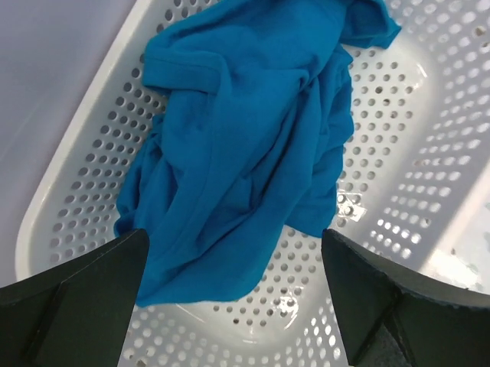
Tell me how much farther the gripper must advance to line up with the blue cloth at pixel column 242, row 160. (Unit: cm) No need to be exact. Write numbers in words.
Four centimetres
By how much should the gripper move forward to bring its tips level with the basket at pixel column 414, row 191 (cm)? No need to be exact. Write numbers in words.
Six centimetres
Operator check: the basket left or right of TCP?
Right
